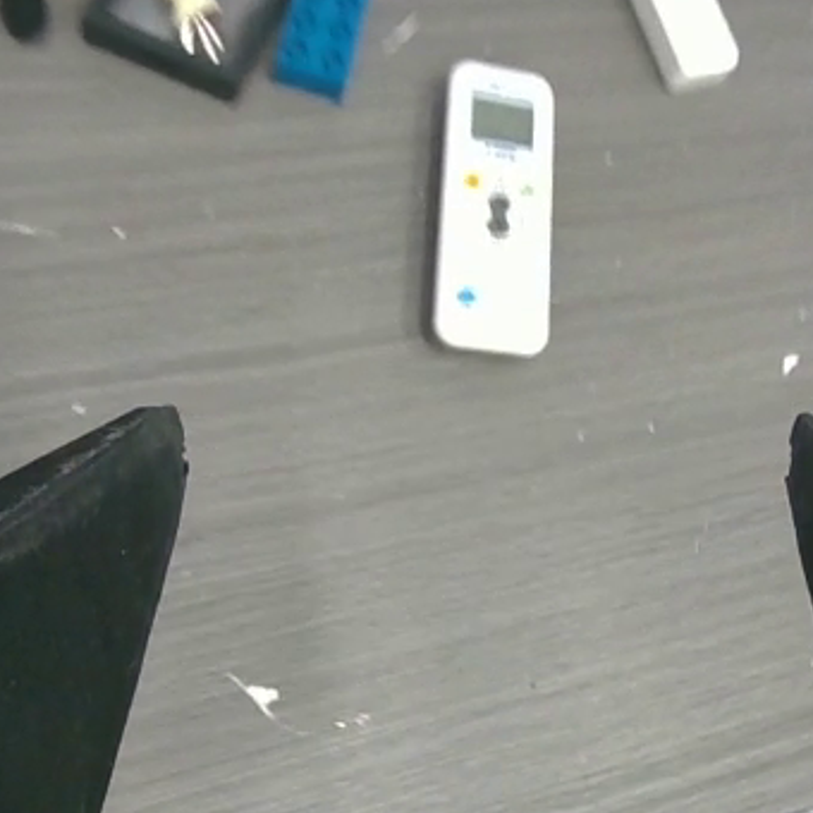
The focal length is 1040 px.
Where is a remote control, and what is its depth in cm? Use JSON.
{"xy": [491, 280], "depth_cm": 43.7}
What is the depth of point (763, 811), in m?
0.43
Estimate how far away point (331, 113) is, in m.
0.46
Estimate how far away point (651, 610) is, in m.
0.44
